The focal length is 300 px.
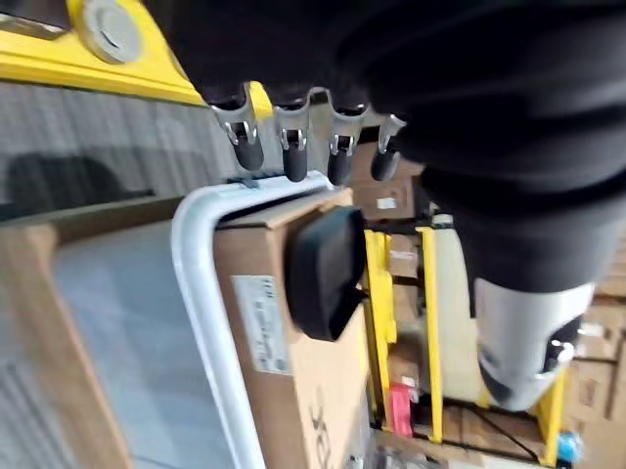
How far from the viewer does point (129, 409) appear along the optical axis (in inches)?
18.06

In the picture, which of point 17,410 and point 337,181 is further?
point 17,410

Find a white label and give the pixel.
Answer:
(262, 323)

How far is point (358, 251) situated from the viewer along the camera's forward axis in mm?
414

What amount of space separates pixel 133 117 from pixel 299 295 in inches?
22.07

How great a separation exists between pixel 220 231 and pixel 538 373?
272 millimetres

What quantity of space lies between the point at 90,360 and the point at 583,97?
58.8cm

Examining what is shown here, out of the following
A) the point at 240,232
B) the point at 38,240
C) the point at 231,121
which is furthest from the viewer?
the point at 38,240

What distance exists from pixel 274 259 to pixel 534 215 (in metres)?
0.254

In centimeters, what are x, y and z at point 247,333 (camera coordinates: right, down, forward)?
(-7.6, 8.7, 32.3)

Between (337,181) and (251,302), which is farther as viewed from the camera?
(251,302)

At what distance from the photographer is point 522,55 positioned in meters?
0.043

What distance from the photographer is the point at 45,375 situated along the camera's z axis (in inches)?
20.19

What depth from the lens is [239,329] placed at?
0.324 metres

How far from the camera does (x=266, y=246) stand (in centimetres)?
29.4

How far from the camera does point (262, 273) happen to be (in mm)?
301

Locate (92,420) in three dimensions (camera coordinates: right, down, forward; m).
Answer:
(-0.375, 0.279, 0.505)

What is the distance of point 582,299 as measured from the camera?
0.075 meters
